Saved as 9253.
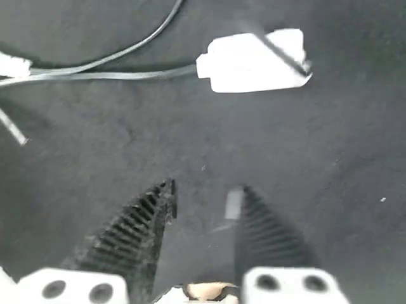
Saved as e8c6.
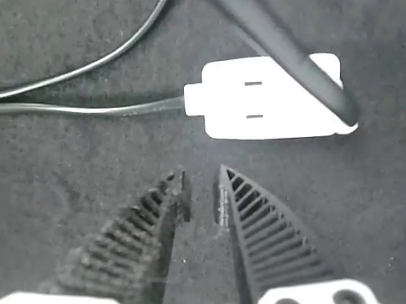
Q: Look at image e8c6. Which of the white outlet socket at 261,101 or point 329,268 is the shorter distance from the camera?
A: point 329,268
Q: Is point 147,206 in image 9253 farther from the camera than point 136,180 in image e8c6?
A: no
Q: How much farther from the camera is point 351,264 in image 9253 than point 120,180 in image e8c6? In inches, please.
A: 3.5 inches
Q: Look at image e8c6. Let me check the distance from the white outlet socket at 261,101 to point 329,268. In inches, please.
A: approximately 2.7 inches
